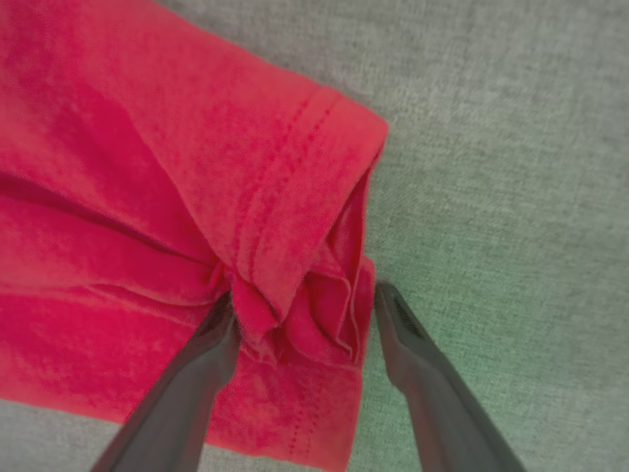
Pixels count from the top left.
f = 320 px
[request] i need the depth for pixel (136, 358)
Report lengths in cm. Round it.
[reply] About 10 centimetres.
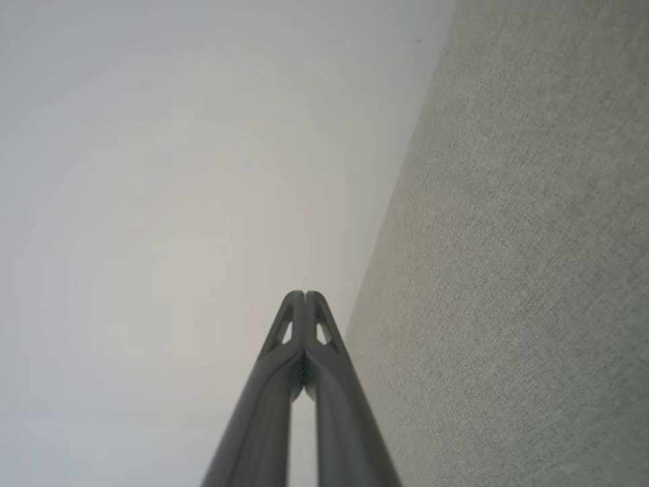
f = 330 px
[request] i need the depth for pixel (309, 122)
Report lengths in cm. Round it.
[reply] About 56 centimetres.
